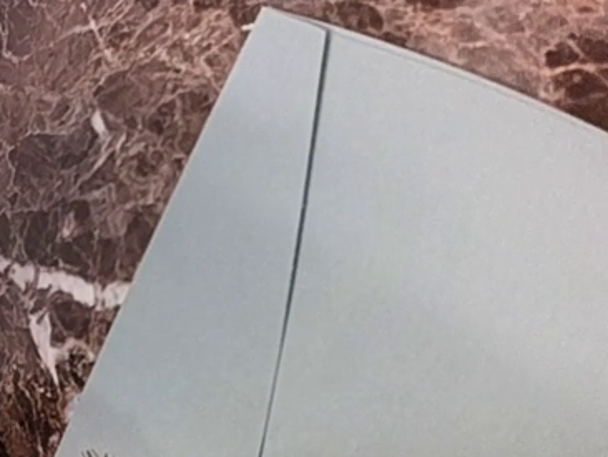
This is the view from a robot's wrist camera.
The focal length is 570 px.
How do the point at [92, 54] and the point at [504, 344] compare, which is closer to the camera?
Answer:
the point at [504, 344]
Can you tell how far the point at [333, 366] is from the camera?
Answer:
8.9 cm
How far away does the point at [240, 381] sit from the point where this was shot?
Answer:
9.8 cm
